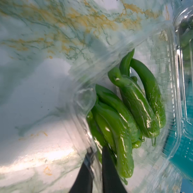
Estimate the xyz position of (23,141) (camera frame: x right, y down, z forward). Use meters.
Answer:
(-0.064, 0.036, 0.095)

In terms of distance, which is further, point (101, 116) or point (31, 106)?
point (101, 116)

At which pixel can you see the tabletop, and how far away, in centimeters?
(36, 158), 10.5 centimeters

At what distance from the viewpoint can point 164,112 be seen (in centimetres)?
13.9

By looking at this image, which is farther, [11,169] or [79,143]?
[79,143]

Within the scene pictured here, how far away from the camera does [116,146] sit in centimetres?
11.4

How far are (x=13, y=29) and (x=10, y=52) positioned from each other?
1.6 centimetres

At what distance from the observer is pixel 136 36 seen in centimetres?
16.2

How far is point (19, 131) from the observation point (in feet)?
0.302

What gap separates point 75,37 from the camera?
0.106m

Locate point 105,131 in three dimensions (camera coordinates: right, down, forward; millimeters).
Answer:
(10, 34, 114)

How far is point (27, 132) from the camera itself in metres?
0.096

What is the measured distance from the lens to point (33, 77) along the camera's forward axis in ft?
0.298

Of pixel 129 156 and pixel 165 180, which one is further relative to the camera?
pixel 165 180

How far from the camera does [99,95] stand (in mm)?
124

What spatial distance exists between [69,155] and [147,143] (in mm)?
187

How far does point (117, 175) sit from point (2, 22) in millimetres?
122

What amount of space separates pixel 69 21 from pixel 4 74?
0.233ft
